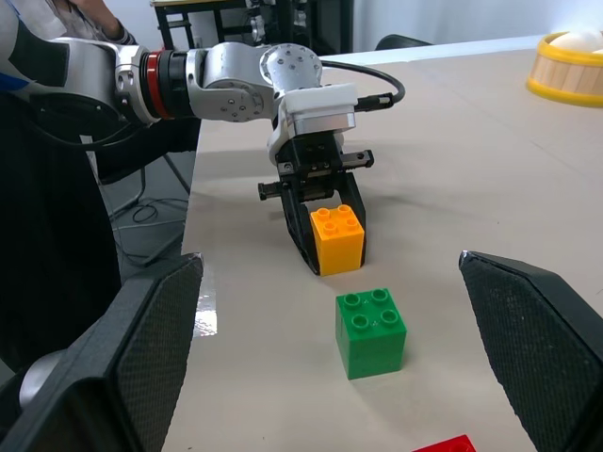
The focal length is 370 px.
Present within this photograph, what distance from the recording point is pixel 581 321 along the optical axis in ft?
0.210

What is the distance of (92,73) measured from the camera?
0.305m

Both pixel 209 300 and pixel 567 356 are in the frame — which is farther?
pixel 209 300

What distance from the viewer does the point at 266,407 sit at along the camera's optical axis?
19.5cm

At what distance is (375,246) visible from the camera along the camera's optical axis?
292 millimetres

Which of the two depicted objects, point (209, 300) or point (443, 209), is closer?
point (209, 300)

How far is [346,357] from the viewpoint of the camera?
201 mm

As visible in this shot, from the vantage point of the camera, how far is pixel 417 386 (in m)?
0.199

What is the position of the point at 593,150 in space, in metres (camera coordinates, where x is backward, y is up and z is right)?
(-0.397, 0.082, 0.323)

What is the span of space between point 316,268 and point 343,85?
0.126m

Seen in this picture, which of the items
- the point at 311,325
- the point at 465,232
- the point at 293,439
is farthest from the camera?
the point at 465,232

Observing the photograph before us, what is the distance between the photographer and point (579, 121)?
18.28 inches

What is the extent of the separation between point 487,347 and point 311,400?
0.130m

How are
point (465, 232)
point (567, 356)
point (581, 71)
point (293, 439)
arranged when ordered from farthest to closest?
point (581, 71), point (465, 232), point (293, 439), point (567, 356)

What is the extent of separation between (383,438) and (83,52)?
13.79 inches

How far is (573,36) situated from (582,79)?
5.7 cm

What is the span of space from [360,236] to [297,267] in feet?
0.181

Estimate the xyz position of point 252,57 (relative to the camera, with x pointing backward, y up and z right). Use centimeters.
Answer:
(-32.1, 14.5, -3.7)

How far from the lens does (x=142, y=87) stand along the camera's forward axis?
0.318 m

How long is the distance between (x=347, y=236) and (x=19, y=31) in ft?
0.896

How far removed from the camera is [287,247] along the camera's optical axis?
0.976ft

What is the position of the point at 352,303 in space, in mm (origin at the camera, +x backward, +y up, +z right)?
(-200, -42, 31)
